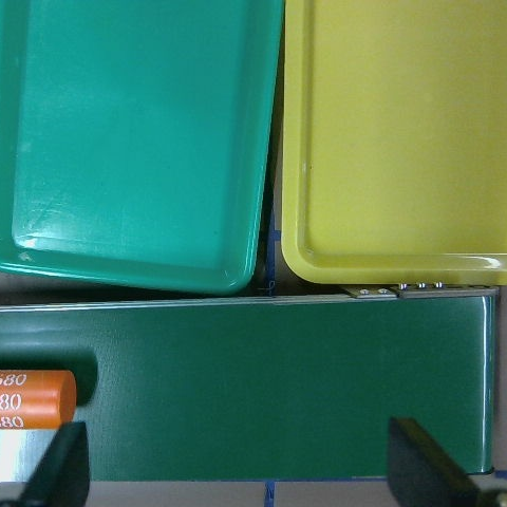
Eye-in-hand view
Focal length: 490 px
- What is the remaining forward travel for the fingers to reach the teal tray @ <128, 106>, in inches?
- about 12.3 inches
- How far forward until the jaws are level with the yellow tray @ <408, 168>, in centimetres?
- about 30.2 centimetres
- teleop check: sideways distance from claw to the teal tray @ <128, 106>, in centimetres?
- left 7.7 centimetres
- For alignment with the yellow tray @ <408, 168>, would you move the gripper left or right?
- right
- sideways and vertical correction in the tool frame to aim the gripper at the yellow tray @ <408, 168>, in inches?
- right 7.1 inches and up 4.0 inches
